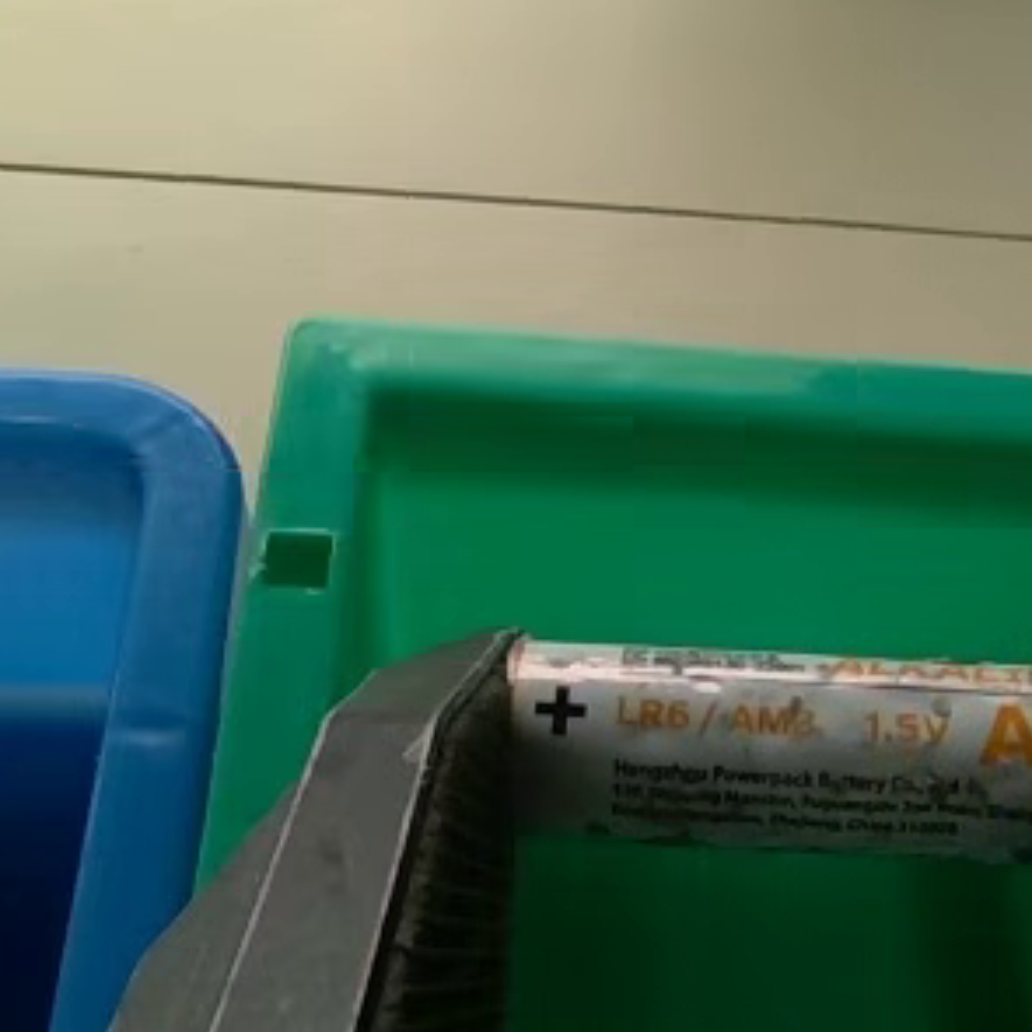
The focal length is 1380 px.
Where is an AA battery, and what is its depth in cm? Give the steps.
Pixel: (862, 750)
Edge pixels: (851, 848), (861, 660)
Size in the image = sqrt((861 - 851)^2 + (848 - 660)^2) = 188 px
Real size ≈ 1.3 cm
Depth = focal length * real size / size in the image = 1380 * 1.3 / 188 = 9.5 cm
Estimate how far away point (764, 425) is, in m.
0.162
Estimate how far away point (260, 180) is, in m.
0.281
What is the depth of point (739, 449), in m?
0.164
